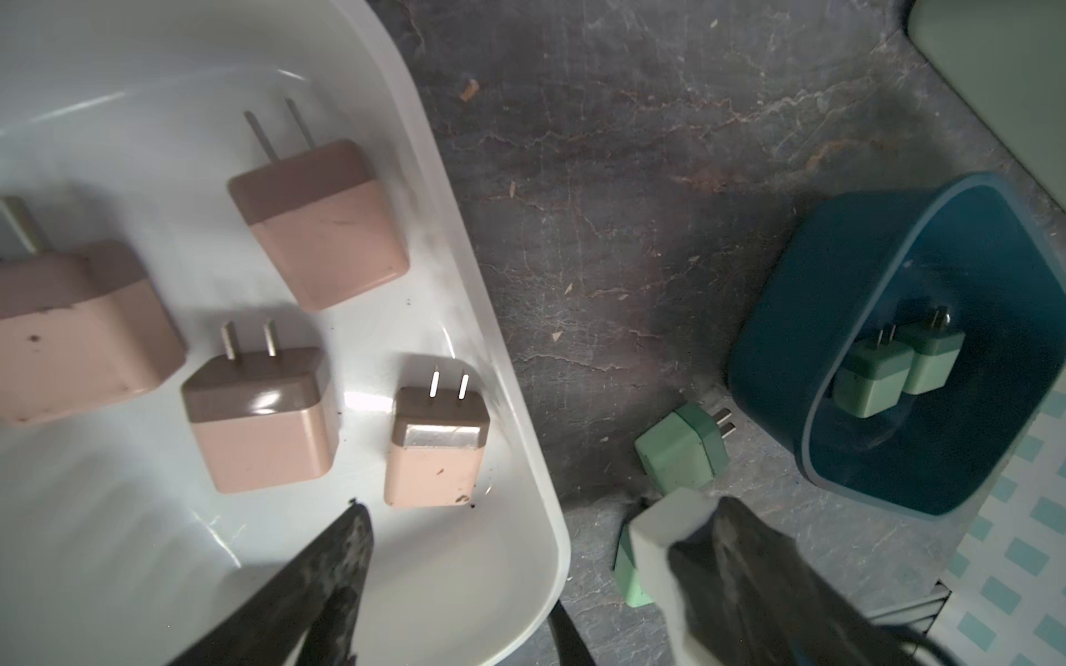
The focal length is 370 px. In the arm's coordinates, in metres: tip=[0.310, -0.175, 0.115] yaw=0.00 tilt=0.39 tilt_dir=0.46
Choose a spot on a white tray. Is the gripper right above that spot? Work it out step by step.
White tray: pixel (131, 81)
Going straight down, the gripper lands at: (469, 380)
Error right in the picture: about -0.100 m
Error up in the picture: about 0.111 m
Picture right, in the arm's axes = (cos(yaw), sin(yaw)) = (cos(0.00), sin(0.00)) = (1.000, 0.000)
Picture up, in the arm's axes = (-sin(yaw), cos(yaw)) = (0.000, 1.000)
Move = error right * picture right + error up * picture up = -0.100 * (1.000, 0.000) + 0.111 * (0.000, 1.000) = (-0.100, 0.111) m
Goal = tip + move = (0.310, -0.175) + (-0.100, 0.111) = (0.210, -0.064) m
Distance to move = sqrt((-0.100)^2 + 0.111^2) = 0.149 m
Lined up (within 0.02 m)? 0.149 >= 0.02, so no
